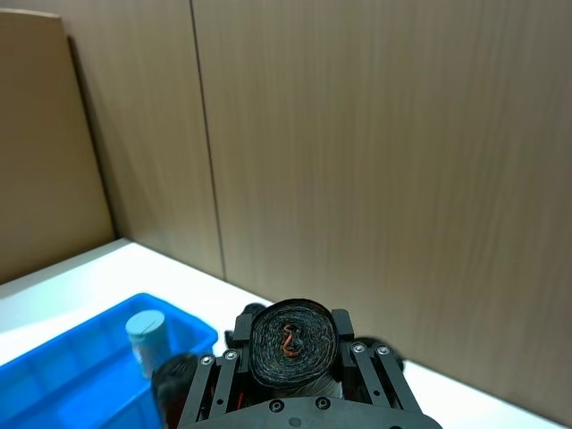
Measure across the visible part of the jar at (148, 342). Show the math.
True span ≈ 4.5 cm
Endpoints: (132, 349), (167, 336)
Apparent span = √((167 - 132)² + (349 - 336)²) = 37 px
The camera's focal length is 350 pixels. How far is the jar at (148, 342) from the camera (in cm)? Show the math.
Depth = focal length × true span / apparent span = 350 × 4.5 / 37 = 42.6 cm
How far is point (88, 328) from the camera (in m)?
0.477
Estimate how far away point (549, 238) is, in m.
0.342
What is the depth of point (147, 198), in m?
0.772
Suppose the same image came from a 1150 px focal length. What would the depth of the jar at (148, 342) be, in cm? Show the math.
Depth = focal length × true span / apparent span = 1150 × 4.5 / 37 = 139.9 cm
